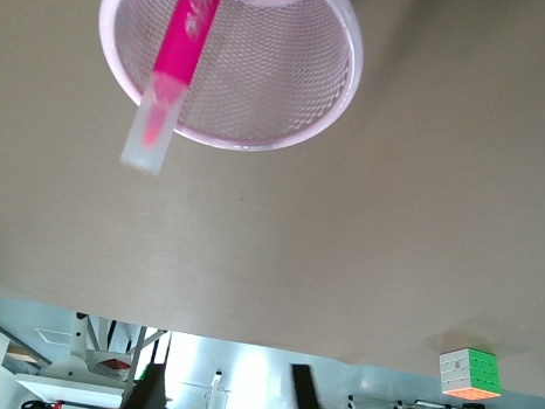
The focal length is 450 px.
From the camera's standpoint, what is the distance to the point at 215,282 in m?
0.56

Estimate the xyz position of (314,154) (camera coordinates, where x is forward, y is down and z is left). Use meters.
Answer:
(0.339, -0.037, -0.030)

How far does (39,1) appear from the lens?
9.83 inches

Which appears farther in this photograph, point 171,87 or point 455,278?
point 455,278

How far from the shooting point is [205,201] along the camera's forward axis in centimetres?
40.8

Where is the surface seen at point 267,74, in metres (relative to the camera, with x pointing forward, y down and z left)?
(0.204, -0.058, 0.003)

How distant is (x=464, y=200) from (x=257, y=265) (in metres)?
0.23

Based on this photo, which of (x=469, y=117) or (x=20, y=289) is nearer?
(x=469, y=117)

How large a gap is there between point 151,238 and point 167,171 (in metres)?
0.13

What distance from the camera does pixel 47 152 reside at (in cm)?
36.7

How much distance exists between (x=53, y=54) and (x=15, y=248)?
34.6 cm

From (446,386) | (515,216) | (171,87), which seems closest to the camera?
(171,87)

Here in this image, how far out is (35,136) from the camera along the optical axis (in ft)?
1.15

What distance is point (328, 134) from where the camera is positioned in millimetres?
320

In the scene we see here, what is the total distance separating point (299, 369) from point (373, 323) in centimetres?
50.2

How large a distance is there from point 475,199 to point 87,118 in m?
0.30

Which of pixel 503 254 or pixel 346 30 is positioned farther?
pixel 503 254

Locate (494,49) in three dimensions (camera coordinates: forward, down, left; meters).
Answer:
(0.250, -0.084, -0.120)

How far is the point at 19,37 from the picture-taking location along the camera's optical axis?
0.892 feet

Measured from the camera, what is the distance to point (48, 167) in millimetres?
385

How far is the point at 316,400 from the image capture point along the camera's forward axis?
0.435 ft

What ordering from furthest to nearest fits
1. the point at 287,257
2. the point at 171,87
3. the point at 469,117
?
the point at 287,257
the point at 469,117
the point at 171,87

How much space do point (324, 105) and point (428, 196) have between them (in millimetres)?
220
